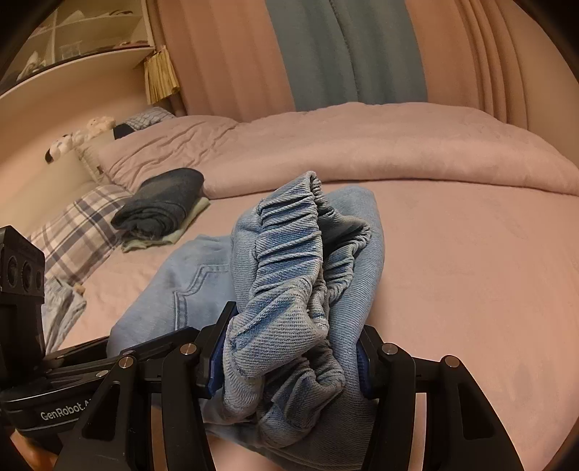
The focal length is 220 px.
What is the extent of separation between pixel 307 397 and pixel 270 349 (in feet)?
0.089

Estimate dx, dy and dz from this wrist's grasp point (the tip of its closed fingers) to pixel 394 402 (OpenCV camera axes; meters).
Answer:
(0.031, 0.009, -0.082)

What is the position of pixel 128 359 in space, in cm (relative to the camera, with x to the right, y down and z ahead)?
(-6.0, 4.3, 6.0)

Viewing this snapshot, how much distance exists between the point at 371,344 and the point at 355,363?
1.0cm

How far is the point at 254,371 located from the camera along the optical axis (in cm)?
6.9

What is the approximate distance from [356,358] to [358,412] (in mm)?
24

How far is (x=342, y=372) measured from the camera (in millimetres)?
76

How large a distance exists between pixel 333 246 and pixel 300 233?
1.24 inches

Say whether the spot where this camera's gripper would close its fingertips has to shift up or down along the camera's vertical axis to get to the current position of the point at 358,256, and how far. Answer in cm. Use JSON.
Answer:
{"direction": "up", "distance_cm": 3.1}

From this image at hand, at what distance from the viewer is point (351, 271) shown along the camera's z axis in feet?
0.345

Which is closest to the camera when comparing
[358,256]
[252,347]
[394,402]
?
[394,402]

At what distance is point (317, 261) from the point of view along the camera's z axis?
84 millimetres

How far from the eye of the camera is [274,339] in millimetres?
68

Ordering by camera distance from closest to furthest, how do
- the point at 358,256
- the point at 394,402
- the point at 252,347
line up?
the point at 394,402, the point at 252,347, the point at 358,256

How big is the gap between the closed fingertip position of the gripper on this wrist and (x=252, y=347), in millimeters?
62

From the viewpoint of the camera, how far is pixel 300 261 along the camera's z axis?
85 millimetres

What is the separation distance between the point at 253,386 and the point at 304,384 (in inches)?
0.76

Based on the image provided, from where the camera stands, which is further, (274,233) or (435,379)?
(274,233)

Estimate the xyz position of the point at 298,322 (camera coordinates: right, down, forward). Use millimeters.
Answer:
(4, 25, 68)

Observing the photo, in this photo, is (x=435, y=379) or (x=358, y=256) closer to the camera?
(x=435, y=379)

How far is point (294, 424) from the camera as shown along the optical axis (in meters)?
0.070

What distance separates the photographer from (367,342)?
0.081 meters

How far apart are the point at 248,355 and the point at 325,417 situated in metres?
0.046

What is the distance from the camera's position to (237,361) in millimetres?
69

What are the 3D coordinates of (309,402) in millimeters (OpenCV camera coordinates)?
(9, 60, 70)

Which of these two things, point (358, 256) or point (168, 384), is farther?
point (358, 256)

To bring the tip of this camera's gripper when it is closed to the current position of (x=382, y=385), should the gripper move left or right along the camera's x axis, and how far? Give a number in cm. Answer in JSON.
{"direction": "right", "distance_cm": 3.2}
